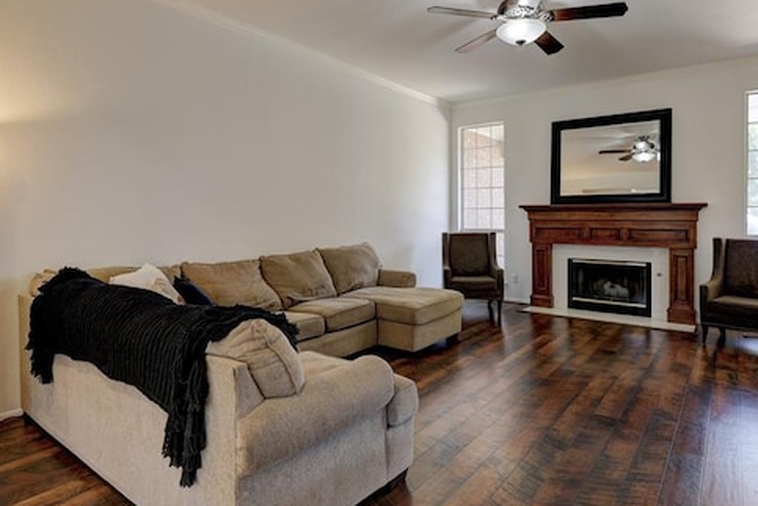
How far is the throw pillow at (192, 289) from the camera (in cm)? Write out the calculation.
Edges: (176, 275), (208, 305)
Physical size: about 25.8 cm
Size in pixels = sqrt((208 - 176)^2 + (305 - 275)^2) = 44 px
Focal length: about 480 px
Depth = focal length * physical size / size in pixels = 480 * 25.8 / 44 = 281.5 cm
